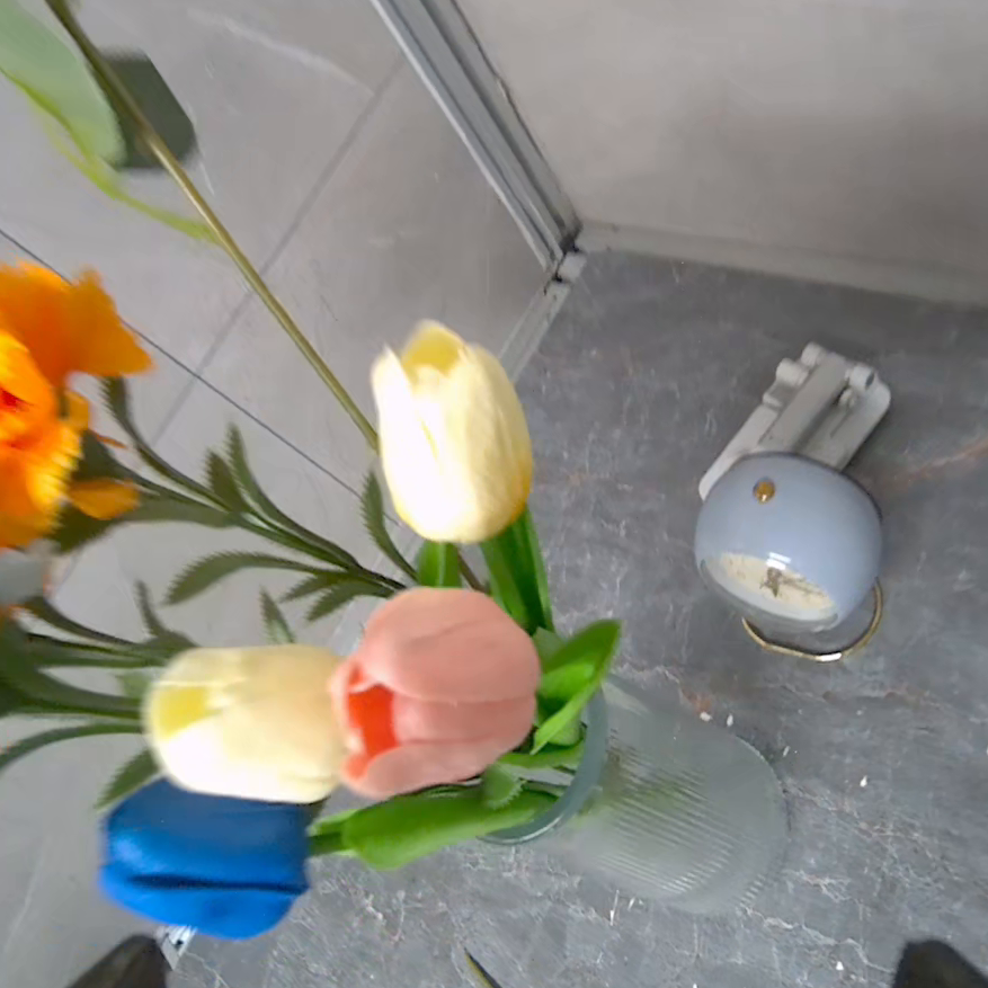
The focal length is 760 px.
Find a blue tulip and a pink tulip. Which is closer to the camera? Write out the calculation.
Blue tulip: at (204, 860), depth ≈ 15.7 cm
Pink tulip: at (437, 682), depth ≈ 13.1 cm
Comparison: 13.1 < 15.7
Closer to the camera: pink tulip
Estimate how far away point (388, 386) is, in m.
0.155
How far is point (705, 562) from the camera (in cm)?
38.0
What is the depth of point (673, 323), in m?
0.549
